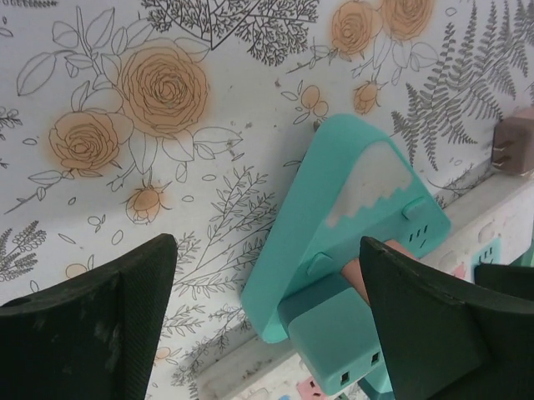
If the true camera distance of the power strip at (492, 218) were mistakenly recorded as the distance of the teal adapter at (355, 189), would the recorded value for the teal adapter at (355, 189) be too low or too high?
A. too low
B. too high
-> B
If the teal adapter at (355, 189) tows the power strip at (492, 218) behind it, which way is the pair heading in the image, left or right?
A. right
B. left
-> B
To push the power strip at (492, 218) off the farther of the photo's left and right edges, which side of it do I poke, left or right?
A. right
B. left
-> A
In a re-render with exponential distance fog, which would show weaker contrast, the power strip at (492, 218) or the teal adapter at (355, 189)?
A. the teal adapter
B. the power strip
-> B
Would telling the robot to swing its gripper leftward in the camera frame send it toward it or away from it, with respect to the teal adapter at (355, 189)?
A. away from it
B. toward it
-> A
